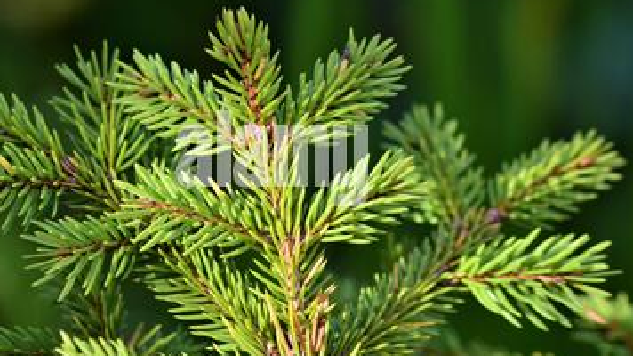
Can you estimate how long the fir branch at pixel (532,276) is? Answer in millimeters. Number only.
Answer: 44
Measured side to side, is the fir branch at pixel (532,276) larger than 60mm?
Answer: No.
What's the depth to the fir branch at pixel (532,276)? Answer in millimeters. Number only.
Answer: 470
